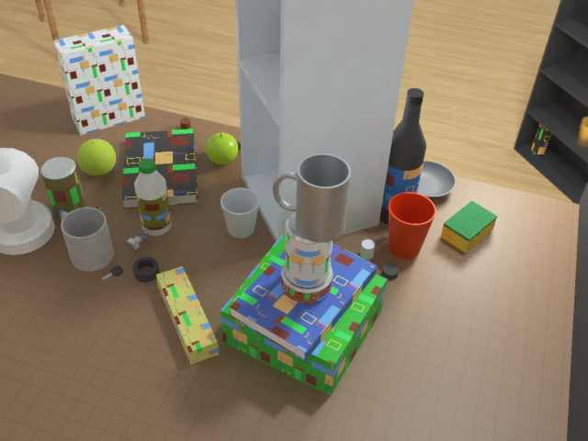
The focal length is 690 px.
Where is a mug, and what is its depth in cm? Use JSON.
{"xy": [316, 201], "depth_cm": 96.2}
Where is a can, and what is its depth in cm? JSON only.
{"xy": [62, 186], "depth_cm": 133.1}
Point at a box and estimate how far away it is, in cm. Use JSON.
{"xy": [100, 78], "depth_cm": 153.3}
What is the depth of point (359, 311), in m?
1.141
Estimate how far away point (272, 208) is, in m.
1.423
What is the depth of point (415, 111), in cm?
124.1
